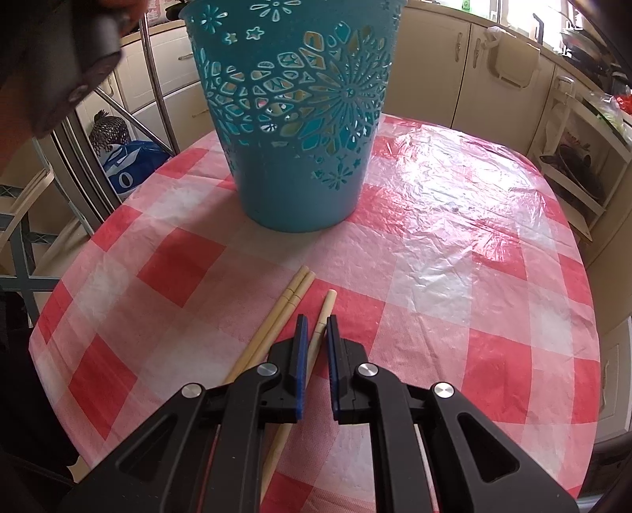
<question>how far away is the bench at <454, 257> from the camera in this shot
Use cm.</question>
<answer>About 17.9 centimeters.</answer>
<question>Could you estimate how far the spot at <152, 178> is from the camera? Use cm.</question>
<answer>About 26.0 centimeters.</answer>
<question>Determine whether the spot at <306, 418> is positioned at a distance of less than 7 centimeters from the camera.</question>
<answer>No.</answer>
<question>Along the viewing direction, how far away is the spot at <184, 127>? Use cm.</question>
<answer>About 93.1 centimeters.</answer>
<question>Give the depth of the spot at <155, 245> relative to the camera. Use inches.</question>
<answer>About 7.5 inches.</answer>
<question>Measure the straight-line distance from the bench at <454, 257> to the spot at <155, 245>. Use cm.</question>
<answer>About 26.5 centimeters.</answer>
